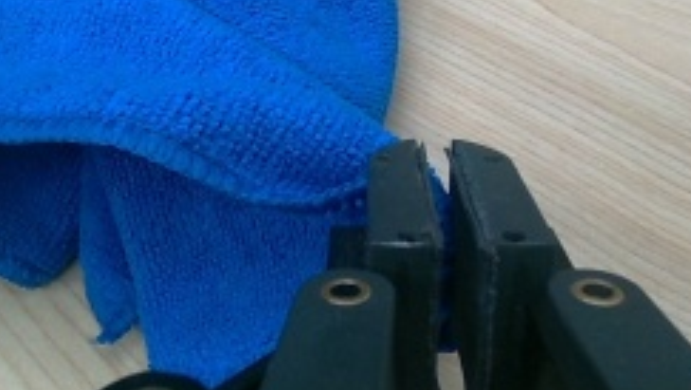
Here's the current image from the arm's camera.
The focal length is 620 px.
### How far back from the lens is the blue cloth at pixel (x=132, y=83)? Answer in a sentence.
It's 100 millimetres away.

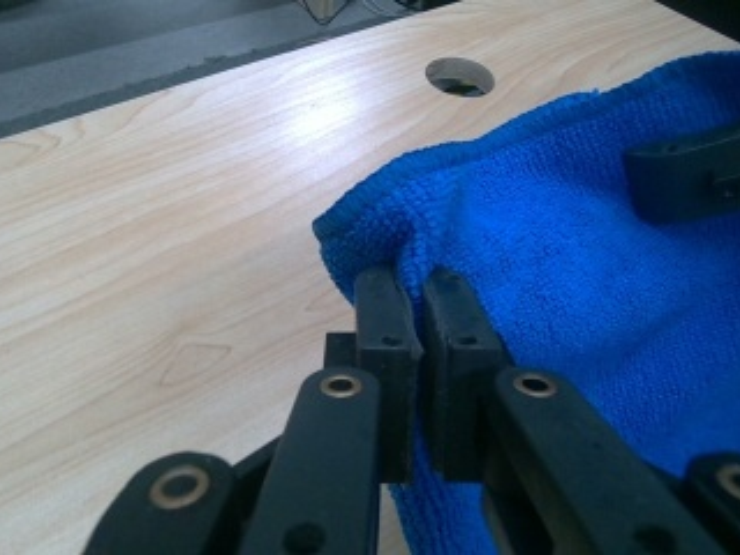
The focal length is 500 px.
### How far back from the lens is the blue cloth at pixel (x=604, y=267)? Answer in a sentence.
It's 142 millimetres away.

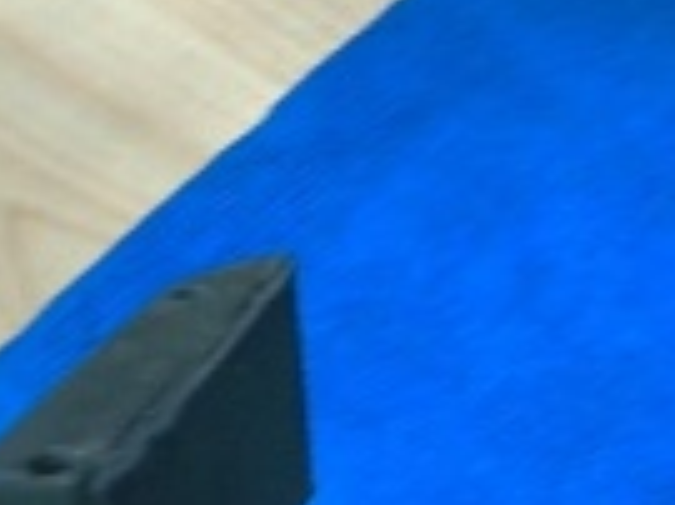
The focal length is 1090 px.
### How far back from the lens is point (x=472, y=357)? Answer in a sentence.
It's 180 millimetres away.

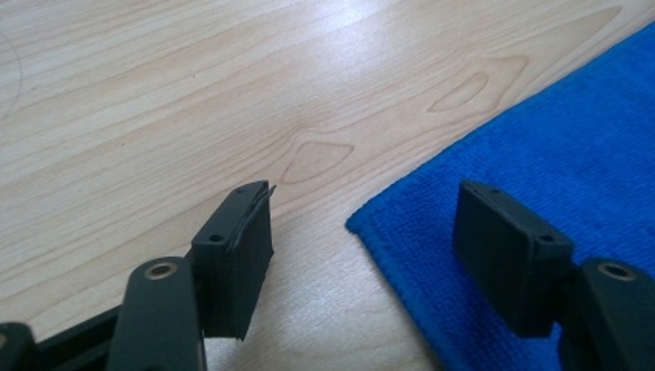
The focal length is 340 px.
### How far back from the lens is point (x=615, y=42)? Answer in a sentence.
It's 164 millimetres away.

